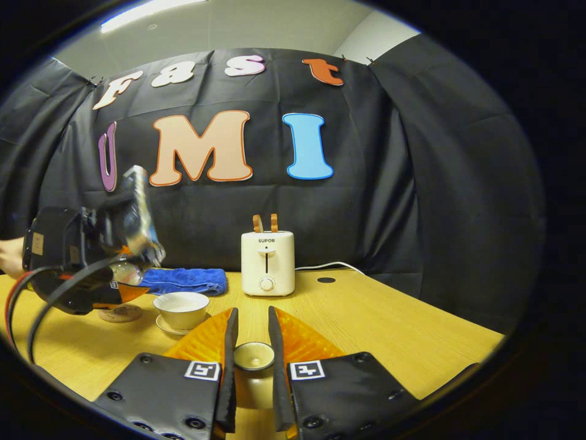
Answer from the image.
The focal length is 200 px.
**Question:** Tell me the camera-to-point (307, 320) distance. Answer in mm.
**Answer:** 314

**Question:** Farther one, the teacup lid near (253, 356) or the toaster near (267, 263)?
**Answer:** toaster

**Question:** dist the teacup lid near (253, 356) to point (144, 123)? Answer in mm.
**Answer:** 938

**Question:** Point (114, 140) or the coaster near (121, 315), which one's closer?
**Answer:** coaster near (121, 315)

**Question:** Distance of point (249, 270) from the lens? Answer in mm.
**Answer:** 438

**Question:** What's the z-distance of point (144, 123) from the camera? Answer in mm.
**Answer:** 551

